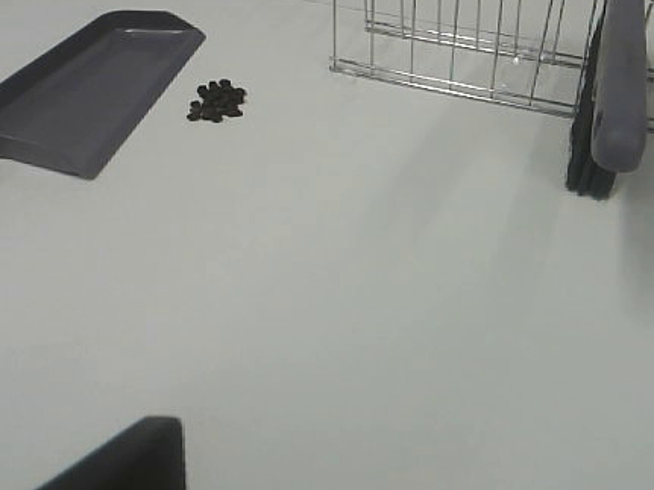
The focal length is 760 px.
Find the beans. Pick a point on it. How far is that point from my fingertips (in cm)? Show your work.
Where the fingertips would meet: pixel (438, 468), depth ≈ 12.0 cm
Beans: pixel (219, 102), depth ≈ 62.5 cm
Ahead = object depth − fingertip depth = 62.5 − 12.0 = 50.5 cm
Right of the fingertips ≈ -17.9 cm
Down from the fingertips ≈ -17.0 cm
Total distance = √(ahead² + right² + down²) = √(50.5² + (-17.9)² + (-17.0)²) = 56.2 cm
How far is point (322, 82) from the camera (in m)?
0.66
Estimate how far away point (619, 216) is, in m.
0.55
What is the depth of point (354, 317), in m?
0.47
